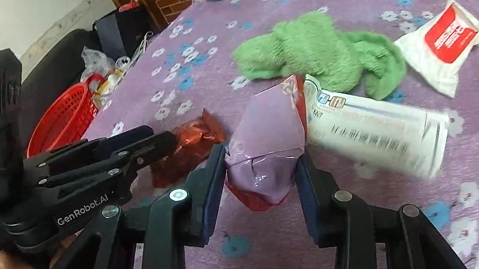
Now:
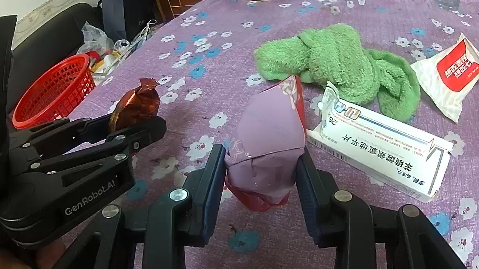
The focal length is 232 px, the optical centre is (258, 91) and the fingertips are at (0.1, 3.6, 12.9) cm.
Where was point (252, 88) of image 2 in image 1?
[238, 91]
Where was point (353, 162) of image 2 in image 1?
[343, 153]
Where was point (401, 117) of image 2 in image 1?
[388, 99]
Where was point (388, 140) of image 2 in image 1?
[378, 125]
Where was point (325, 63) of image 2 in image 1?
[299, 54]
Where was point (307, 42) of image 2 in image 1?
[279, 36]
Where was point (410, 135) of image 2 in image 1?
[401, 118]
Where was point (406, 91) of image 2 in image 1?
[391, 71]
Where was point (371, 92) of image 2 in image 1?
[352, 77]
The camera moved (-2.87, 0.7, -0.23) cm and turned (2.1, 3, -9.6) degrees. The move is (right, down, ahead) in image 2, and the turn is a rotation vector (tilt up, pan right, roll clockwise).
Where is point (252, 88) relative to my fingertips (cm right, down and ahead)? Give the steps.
Match in image 1: (238, 91)
Lens distortion: small
With the camera's turn undone = (238, 91) rotated by (-2.1, -3, 9.6) degrees = (225, 95)
Parallax in x = 225 - 252 = -27 px
Pixels from centre = 225 - 258 = -33 px
Depth = (focal length × move right - pixels from centre × move ahead) / parallax = (232 × (-2.87) - (-33) × (-0.23)) / (-27) = (-665.84 - 7.59) / (-27) = -673.43 / (-27) = 24.9 cm
Right of the camera = (x - centre x) × depth / focal length = (252 - 258) × 24.9 / 232 = -0.6 cm
Down from the camera = (y - centre y) × depth / focal length = (88 - 91) × 24.9 / 232 = -0.3 cm
Offset = (right, down, depth) - fingertips = (-0.6, -0.3, 24.9) - (0.1, 3.6, 12.9) = (-0.7, -3.9, 12.0) cm
Between the fingers? no
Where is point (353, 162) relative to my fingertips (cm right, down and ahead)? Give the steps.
Match in image 1: (343, 153)
Lens distortion: too large to triangulate
Estimated depth ≈ 14.9 cm
Right of the camera ≈ 6.7 cm
Down from the camera ≈ 5.0 cm
Offset = (right, down, depth) - fingertips = (6.7, 5.0, 14.9) - (0.1, 3.6, 12.9) = (6.6, 1.4, 2.0) cm
Between the fingers? no
